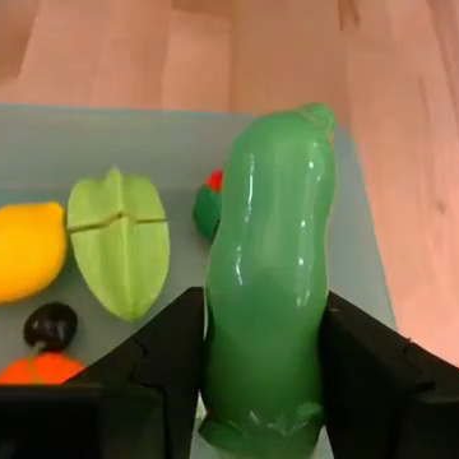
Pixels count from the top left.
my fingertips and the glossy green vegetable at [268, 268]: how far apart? About 28 millimeters
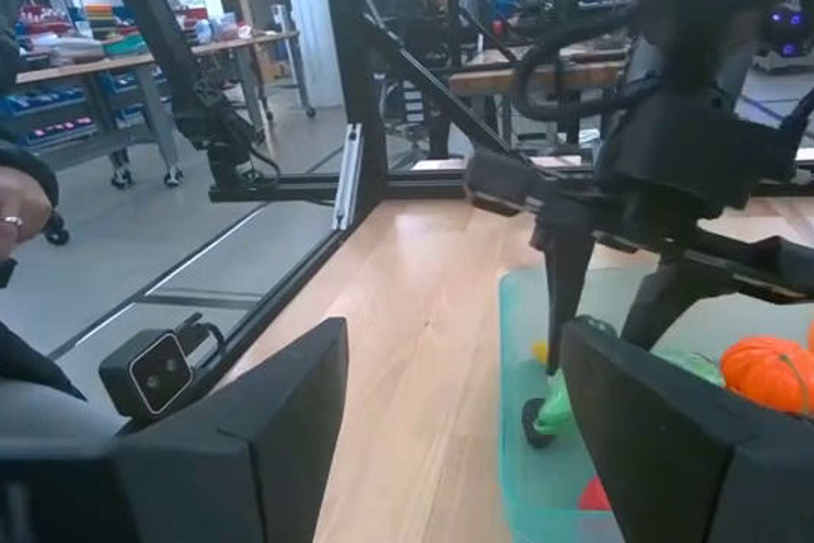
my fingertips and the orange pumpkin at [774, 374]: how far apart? About 251 millimeters
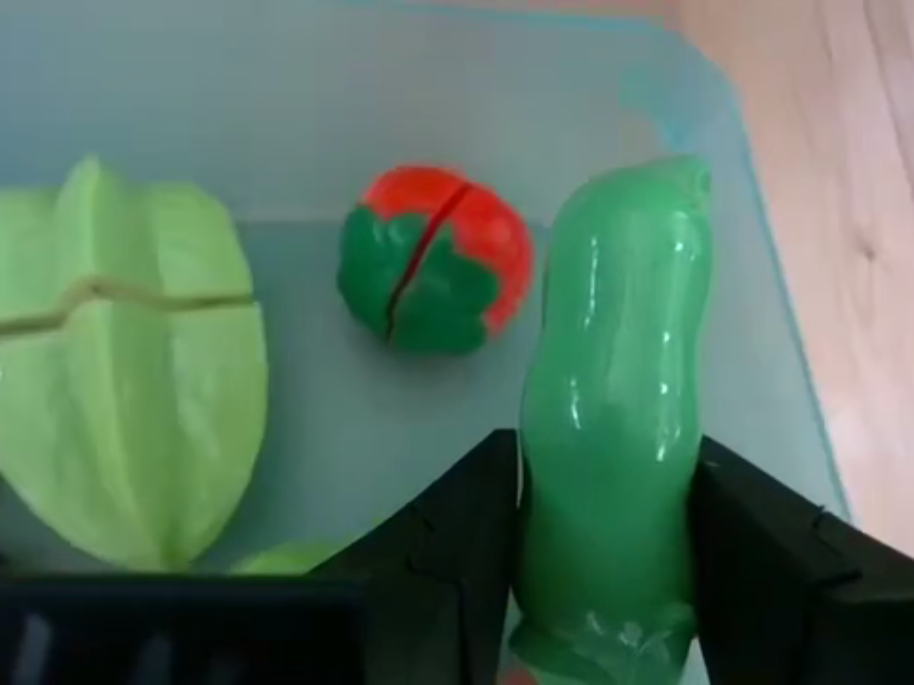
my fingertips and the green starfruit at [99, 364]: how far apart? About 85 millimeters
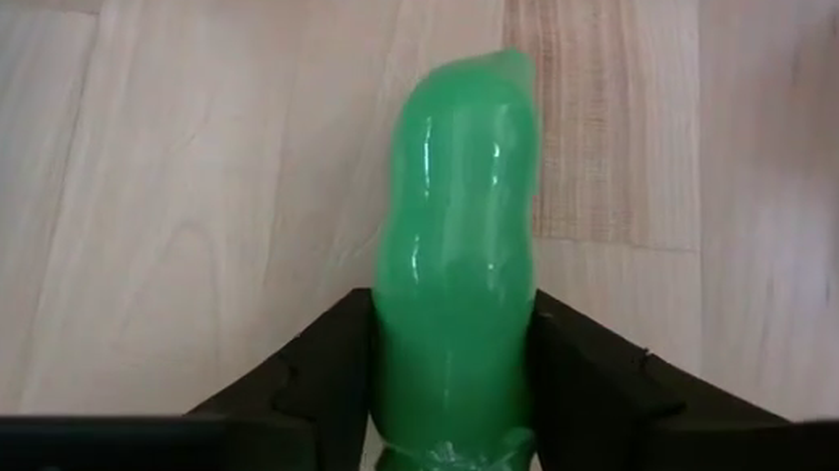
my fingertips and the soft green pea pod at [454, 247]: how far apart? About 31 millimeters
